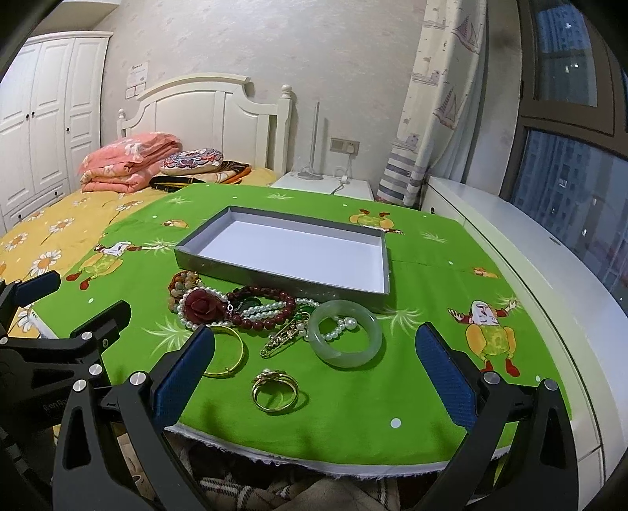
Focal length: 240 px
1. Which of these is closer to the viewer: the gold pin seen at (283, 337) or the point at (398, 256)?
gold pin seen at (283, 337)
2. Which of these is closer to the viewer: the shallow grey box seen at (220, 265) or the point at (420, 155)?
shallow grey box seen at (220, 265)
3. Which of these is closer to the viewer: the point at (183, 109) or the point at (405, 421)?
point at (405, 421)
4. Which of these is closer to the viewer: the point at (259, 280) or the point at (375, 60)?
point at (259, 280)
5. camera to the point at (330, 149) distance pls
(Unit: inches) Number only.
54.7
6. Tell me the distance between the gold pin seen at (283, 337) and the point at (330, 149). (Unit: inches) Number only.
54.6
